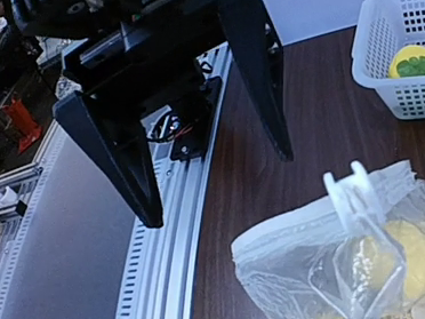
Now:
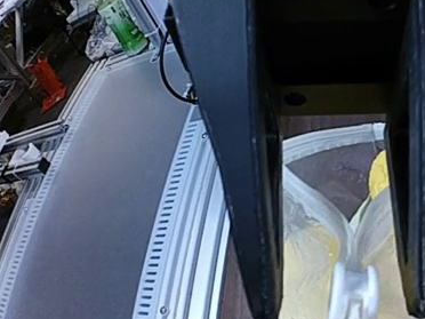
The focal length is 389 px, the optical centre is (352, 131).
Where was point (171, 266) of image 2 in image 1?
[143, 304]
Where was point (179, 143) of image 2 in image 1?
hidden
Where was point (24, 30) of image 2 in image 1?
out of view
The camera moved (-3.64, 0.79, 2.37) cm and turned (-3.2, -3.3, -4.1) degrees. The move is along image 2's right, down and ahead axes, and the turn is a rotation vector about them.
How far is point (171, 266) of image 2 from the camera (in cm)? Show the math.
In image 1: (143, 304)
Lens distortion: too large to triangulate
Estimated depth ≈ 43.6 cm
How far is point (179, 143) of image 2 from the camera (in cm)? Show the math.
In image 1: hidden, so can't triangulate
Estimated depth ≈ 58.5 cm
